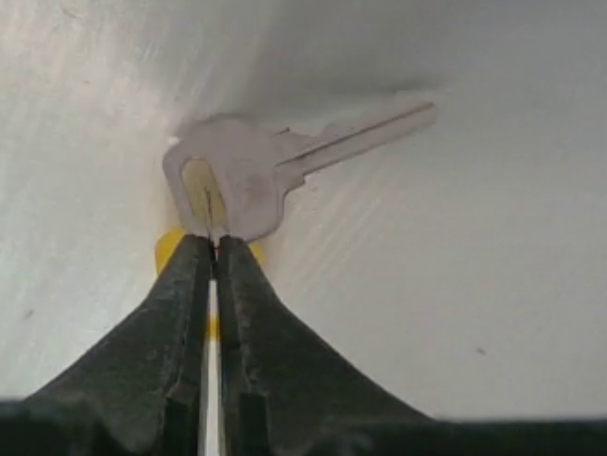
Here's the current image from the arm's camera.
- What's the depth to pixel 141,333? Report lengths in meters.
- The estimated depth of pixel 141,333 from the camera is 0.095 meters.
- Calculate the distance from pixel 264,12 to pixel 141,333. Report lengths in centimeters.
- The direct distance between pixel 264,12 and pixel 141,333 works out to 7.3 centimeters.
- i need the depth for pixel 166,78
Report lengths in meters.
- Looking through the camera, pixel 166,78 is about 0.152 meters away.
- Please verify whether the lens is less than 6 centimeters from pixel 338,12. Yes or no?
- no
